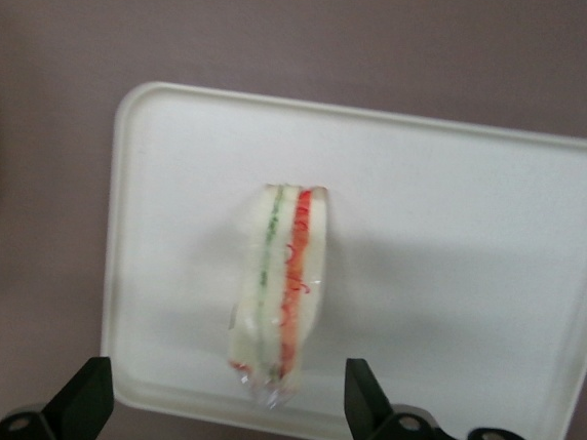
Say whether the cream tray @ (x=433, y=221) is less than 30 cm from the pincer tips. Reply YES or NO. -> YES
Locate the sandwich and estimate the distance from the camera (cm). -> (x=280, y=291), 26.0 cm
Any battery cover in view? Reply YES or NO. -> NO
